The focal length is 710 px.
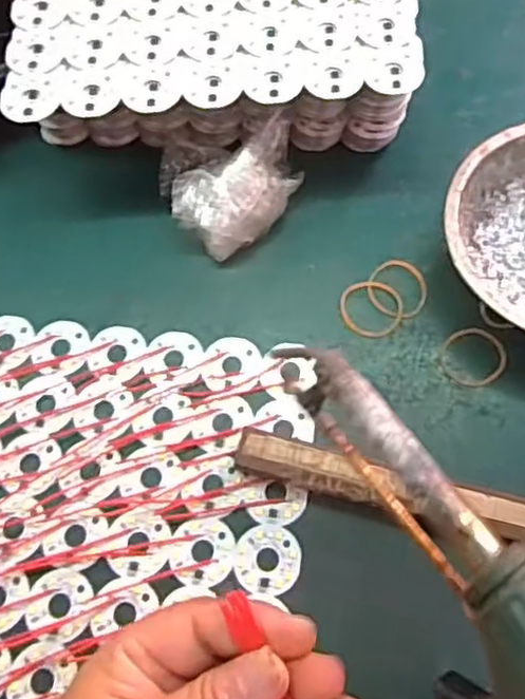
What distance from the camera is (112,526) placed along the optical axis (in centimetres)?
34.6

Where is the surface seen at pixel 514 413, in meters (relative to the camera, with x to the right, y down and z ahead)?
(0.126, 0.031, 0.352)

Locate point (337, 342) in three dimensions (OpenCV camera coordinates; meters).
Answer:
(0.040, -0.005, 0.373)

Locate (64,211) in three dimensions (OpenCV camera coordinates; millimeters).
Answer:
(-114, -81, 411)

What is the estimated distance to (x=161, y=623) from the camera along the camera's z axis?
0.814 ft

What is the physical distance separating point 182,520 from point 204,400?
5.9cm

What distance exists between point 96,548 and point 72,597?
2.3 cm

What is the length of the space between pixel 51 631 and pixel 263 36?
1.004ft

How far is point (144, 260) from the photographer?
40.0 cm

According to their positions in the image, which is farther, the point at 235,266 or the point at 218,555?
the point at 235,266

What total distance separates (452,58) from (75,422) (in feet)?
1.019

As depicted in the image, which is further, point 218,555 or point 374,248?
point 374,248

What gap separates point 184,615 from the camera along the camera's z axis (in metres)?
0.247

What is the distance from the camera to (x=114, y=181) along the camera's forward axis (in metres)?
0.424

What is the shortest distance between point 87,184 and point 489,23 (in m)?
0.274

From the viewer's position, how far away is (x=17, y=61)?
36.1cm

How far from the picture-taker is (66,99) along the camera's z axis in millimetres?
351

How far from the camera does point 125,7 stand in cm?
37.1

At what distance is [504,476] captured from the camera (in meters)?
0.345

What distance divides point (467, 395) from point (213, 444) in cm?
13.0
